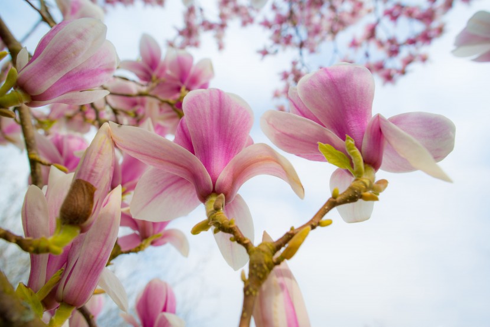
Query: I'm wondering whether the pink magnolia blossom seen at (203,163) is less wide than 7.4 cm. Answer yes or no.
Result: no
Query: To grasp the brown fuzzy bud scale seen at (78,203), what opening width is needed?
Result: Approximately 1.5 cm.
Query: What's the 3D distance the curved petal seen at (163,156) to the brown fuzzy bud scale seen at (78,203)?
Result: ~7.8 cm
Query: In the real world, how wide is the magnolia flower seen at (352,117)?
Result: 13.2 cm
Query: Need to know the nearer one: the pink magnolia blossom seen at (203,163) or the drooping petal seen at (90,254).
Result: Should be the drooping petal.
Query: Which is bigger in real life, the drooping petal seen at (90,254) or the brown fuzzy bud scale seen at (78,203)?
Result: That would be the drooping petal.
